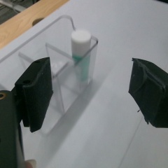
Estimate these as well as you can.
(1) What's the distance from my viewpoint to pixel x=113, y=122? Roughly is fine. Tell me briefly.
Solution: The depth of pixel x=113, y=122 is 23 centimeters.
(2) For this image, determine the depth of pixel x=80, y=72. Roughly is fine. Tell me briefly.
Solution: The image puts pixel x=80, y=72 at a depth of 20 centimeters.
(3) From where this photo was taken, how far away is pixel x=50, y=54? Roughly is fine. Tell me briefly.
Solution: Pixel x=50, y=54 has a depth from the camera of 21 centimeters.
